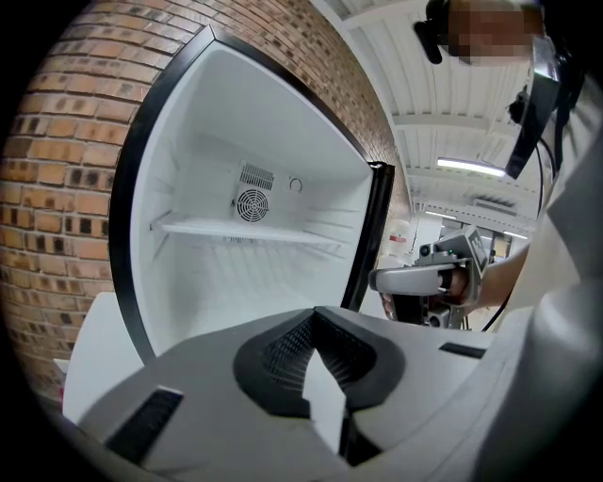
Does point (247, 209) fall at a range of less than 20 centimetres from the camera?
No.
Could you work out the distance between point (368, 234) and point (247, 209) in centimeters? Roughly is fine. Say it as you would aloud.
Thirty-one centimetres.
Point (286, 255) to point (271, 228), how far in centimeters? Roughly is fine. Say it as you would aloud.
Twelve centimetres.
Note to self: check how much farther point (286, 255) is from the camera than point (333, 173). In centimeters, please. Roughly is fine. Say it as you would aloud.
Eleven centimetres.
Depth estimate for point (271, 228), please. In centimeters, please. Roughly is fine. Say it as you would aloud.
Thirty-eight centimetres.
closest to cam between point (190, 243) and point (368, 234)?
Point (190, 243).
